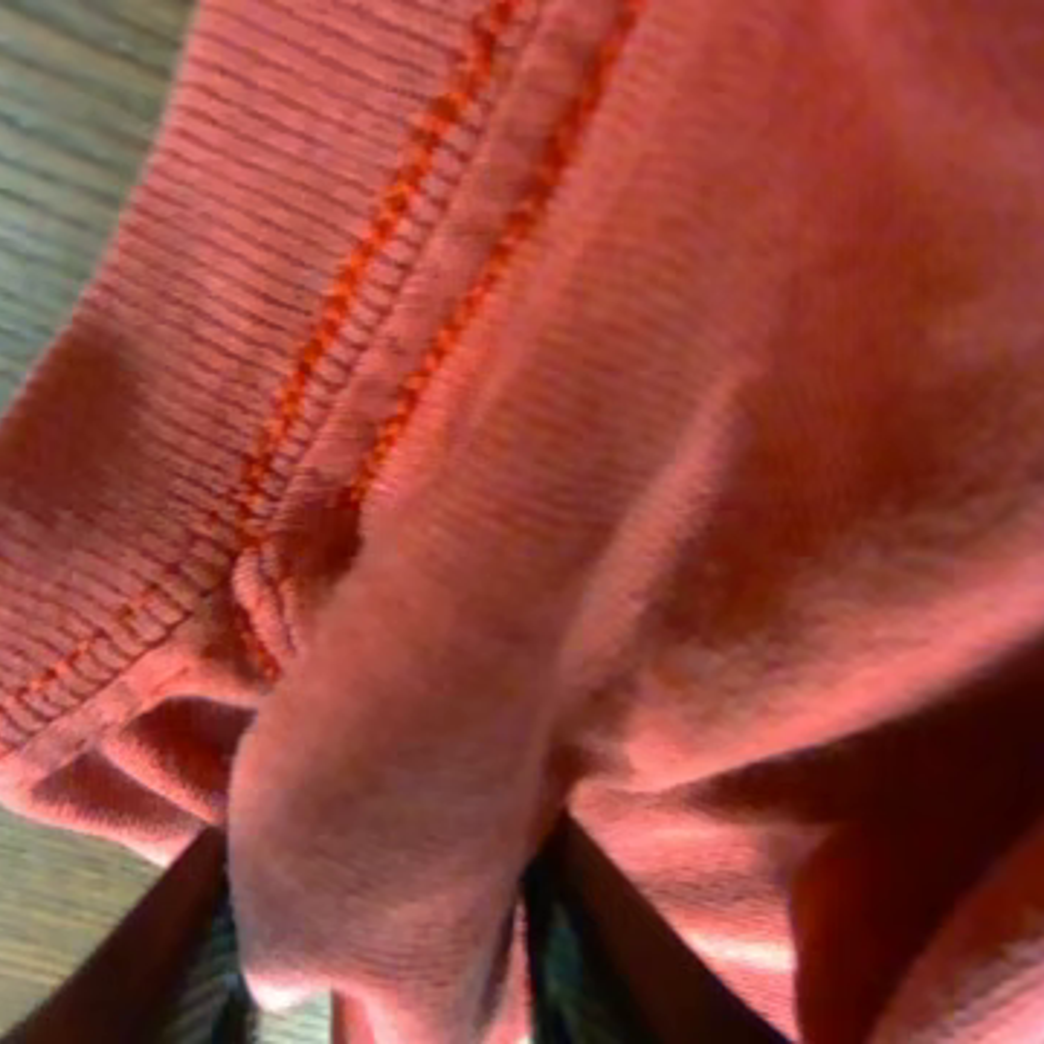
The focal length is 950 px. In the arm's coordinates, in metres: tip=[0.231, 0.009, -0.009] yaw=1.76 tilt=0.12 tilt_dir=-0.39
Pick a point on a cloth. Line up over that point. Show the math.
Cloth: at (651, 450)
Going straight down, the gripper lands at: (390, 856)
Offset right in the image ~ 0.018 m
Offset up in the image ~ 0.048 m
Image right, in the arm's axes = (cos(yaw), sin(yaw)) = (cos(1.76), sin(1.76)) = (-0.188, 0.982)
Image up, in the arm's axes = (-sin(yaw), cos(yaw)) = (-0.982, -0.188)
Move = offset right * image right + offset up * image up = 0.018 * (-0.188, 0.982) + 0.048 * (-0.982, -0.188) = (-0.051, 0.009) m
New position = tip + move = (0.231, 0.009) + (-0.051, 0.009) = (0.180, 0.018) m
Distance to move = sqrt((-0.051)**2 + 0.009**2) = 0.052 m
Lined up to begin with (within 0.02 m)? 0.052 >= 0.02, so no
